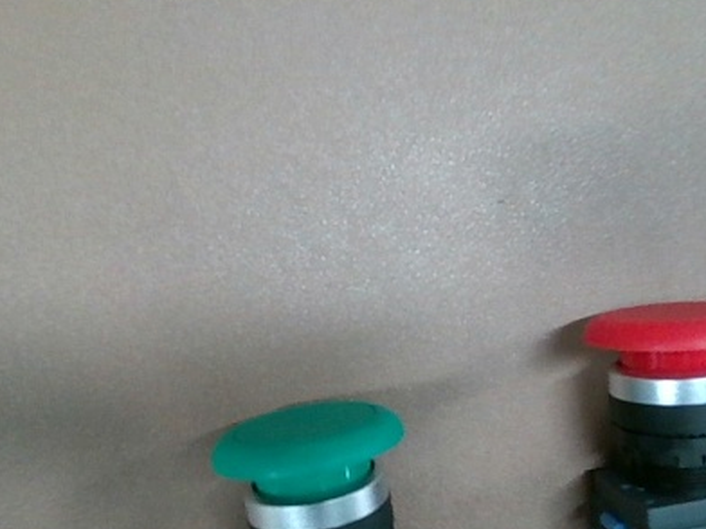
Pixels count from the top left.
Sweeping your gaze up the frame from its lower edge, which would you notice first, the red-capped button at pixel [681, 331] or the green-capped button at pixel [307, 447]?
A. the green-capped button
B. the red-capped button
A
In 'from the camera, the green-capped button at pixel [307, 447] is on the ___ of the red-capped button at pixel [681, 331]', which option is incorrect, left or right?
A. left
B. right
B
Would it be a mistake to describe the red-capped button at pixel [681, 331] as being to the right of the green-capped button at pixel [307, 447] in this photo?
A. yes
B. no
B
